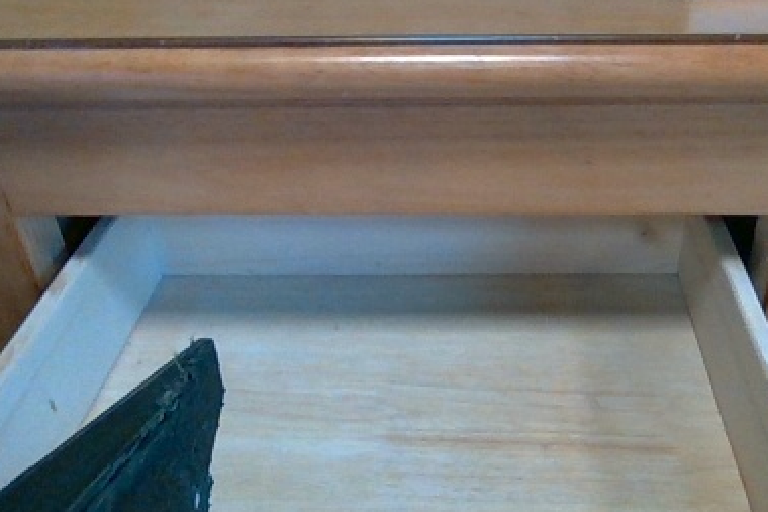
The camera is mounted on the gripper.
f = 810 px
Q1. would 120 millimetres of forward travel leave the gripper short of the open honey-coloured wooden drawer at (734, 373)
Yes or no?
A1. Yes.

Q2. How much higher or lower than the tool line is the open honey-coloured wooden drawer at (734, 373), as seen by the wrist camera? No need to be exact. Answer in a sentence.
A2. In the wrist camera image, the vertical offset of the open honey-coloured wooden drawer at (734, 373) from the gripper's pointing line is 209 millimetres down.

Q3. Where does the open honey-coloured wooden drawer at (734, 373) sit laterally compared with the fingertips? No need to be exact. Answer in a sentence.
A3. The lateral move that lines the hand up with the open honey-coloured wooden drawer at (734, 373) is 120 millimetres to the right.

